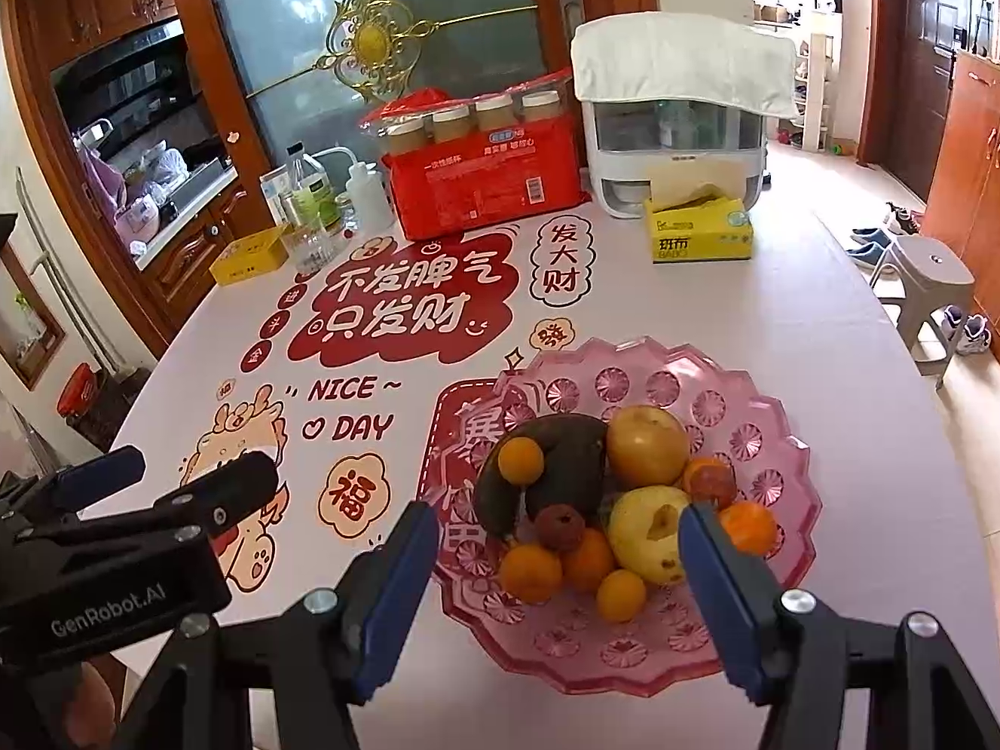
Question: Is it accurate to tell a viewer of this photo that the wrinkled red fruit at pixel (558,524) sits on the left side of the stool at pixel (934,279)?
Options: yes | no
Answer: yes

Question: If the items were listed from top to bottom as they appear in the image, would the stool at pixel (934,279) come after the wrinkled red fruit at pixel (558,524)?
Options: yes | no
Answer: no

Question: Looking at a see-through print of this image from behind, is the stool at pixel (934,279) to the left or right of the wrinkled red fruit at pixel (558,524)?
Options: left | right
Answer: left

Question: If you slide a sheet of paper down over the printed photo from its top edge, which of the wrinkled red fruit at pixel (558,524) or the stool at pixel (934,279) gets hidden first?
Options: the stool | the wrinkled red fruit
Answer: the stool

